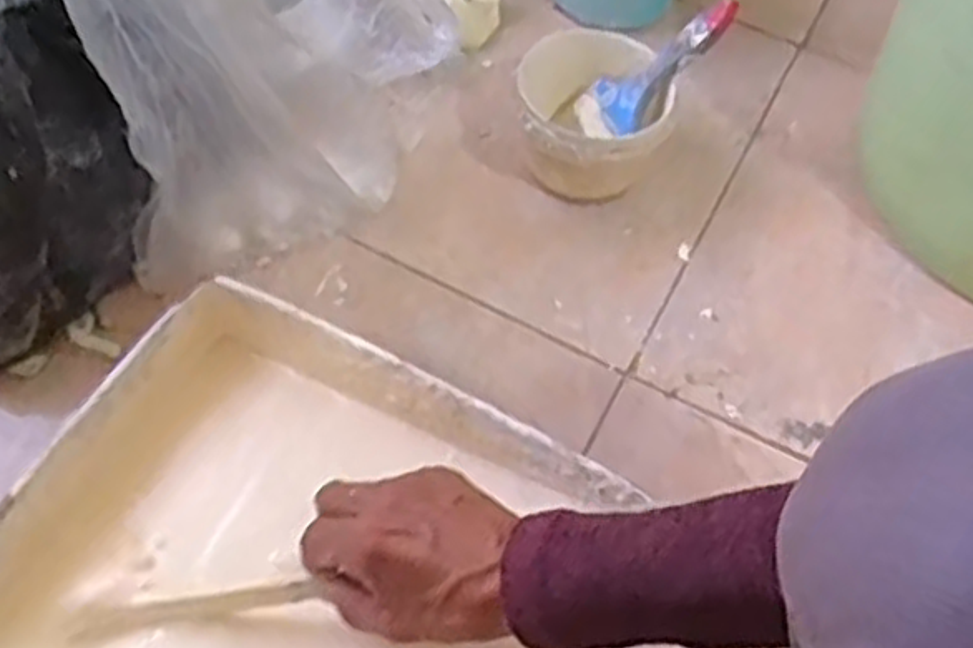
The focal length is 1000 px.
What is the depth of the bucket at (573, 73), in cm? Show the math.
Endpoints: (592, 28), (592, 201)
Real size ≈ 13.1 cm
Size in the image = 201 - 28 = 173 px
Depth = focal length · real size / size in the image = 1000 · 13.1 / 173 = 75.7 cm
